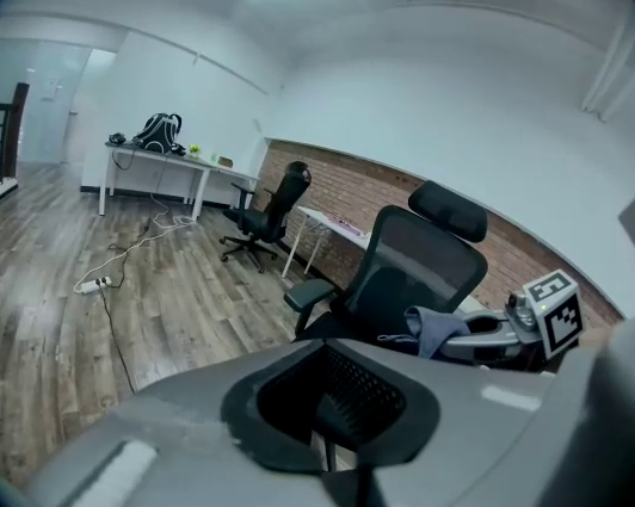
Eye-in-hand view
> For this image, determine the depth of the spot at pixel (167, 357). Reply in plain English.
0.65 m, roughly.
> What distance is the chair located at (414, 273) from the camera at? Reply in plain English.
0.67 m from the camera.
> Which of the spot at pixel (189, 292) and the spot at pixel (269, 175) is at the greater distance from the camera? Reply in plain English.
The spot at pixel (269, 175) is more distant.
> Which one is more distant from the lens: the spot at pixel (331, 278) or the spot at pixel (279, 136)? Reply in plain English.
The spot at pixel (279, 136) is further away.
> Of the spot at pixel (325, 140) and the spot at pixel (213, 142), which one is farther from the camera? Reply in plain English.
The spot at pixel (213, 142), by depth.
